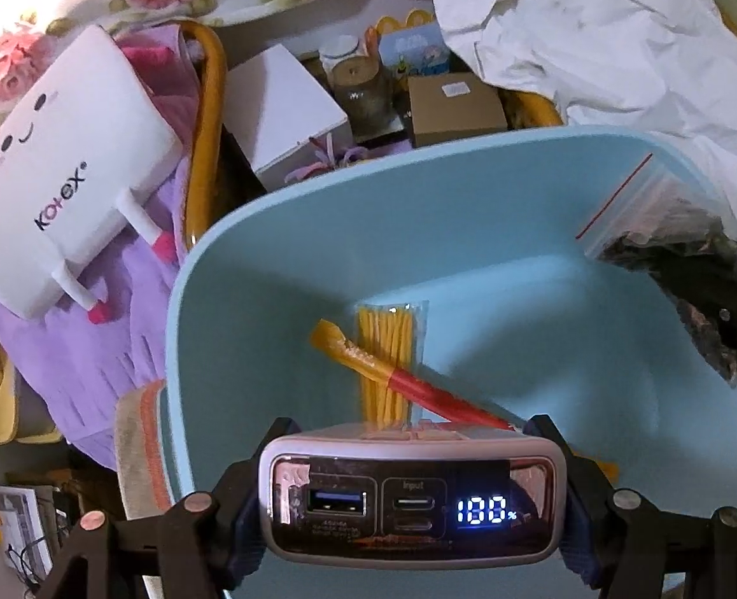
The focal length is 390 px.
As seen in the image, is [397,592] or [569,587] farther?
[397,592]

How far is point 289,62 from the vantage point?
0.570 m

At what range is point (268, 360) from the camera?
26.5 cm

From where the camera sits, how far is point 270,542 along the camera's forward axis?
77 mm

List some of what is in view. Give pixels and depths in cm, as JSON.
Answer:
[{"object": "yellow sticks", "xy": [390, 349], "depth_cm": 31.0}, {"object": "light blue tub", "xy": [199, 285], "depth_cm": 20.9}, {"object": "power bank", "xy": [415, 505], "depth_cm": 7.6}]

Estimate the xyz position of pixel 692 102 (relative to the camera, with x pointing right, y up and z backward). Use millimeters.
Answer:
(447, 292, -357)

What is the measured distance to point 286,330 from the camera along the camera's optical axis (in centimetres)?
28.5

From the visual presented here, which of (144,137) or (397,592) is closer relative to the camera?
(397,592)

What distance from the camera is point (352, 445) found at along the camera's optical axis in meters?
0.081

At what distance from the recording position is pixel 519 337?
30.5cm

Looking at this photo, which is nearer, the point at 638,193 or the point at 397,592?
the point at 638,193

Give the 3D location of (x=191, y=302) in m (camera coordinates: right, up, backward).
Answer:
(-0.100, -0.001, -0.204)

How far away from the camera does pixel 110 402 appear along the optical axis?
20.35 inches

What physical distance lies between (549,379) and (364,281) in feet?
0.559

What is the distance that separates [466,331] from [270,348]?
15.8cm

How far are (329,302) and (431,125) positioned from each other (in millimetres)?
374

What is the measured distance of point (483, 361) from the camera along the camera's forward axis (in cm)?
30.4
